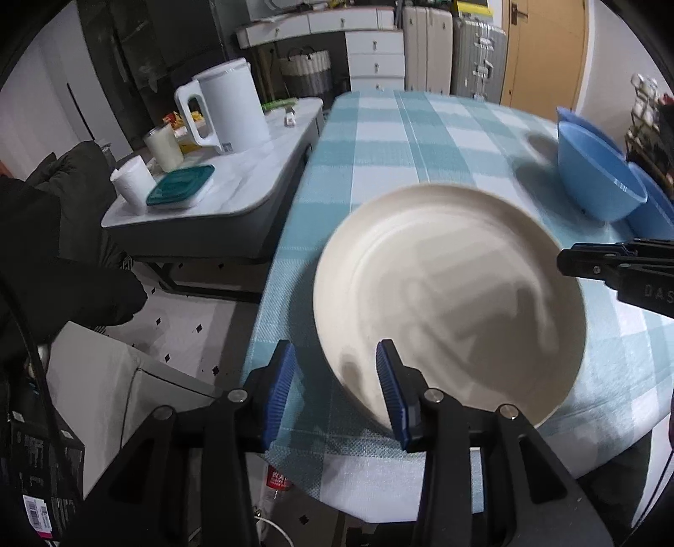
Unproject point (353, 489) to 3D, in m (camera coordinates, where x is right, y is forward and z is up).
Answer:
(0.011, 0.114, -0.121)

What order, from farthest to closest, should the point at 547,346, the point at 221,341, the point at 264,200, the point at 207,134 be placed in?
1. the point at 221,341
2. the point at 207,134
3. the point at 264,200
4. the point at 547,346

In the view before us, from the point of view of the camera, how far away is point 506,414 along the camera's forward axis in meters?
0.06

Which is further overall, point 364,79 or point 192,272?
point 364,79

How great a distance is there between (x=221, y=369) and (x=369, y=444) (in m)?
0.56

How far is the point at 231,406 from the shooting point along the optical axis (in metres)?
0.07

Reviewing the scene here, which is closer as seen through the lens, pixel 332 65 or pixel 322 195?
pixel 322 195

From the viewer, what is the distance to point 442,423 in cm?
6.0

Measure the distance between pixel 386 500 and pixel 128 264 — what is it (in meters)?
1.19

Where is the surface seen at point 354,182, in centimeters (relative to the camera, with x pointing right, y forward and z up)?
(2.1, 25.9, 10.3)

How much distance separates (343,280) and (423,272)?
0.06 m

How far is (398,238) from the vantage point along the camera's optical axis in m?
0.19

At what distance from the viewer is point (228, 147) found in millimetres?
491

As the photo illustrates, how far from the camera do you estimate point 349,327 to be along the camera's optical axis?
0.15m

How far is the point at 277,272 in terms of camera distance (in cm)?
20.2

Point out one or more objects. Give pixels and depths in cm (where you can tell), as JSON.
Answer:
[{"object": "tiled floor", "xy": [185, 328], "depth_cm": 64.9}, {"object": "cream plate", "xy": [446, 295], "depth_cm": 16.5}, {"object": "blue bowl", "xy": [598, 177]}, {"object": "bench", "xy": [378, 139], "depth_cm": 31.1}]

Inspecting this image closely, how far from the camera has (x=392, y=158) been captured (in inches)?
11.09

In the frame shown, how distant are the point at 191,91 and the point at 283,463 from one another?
60.1 cm
